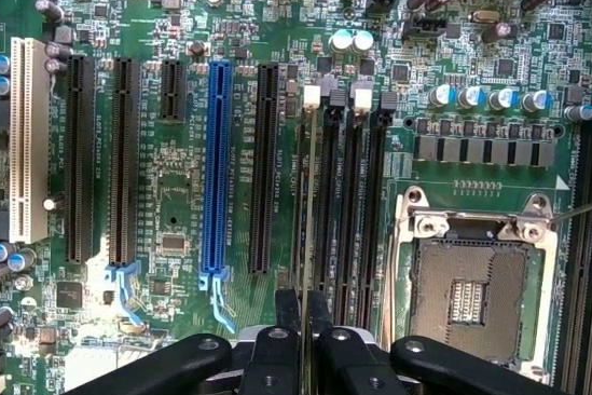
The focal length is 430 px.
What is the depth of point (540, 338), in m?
0.192
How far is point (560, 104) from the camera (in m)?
0.184
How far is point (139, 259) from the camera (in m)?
0.192
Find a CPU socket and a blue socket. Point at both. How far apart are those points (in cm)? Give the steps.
CPU socket: at (471, 291), depth ≈ 19.0 cm
Blue socket: at (215, 167), depth ≈ 18.0 cm
Difference across the image ≈ 12.7 cm
Depth difference = 19.0 - 18.0 = 1.0 cm
Straight-line distance = √(difference across the image² + depth difference²) = √(12.7² + 1.0²) = 12.7 cm
